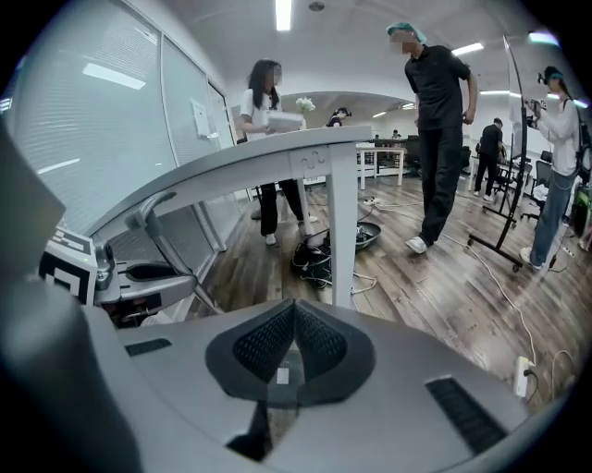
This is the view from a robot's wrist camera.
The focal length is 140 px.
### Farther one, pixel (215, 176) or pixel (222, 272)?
Farther: pixel (222, 272)

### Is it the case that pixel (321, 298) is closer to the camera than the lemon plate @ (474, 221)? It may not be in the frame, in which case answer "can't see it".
can't see it

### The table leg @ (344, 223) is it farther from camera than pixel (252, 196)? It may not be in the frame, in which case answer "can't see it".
no

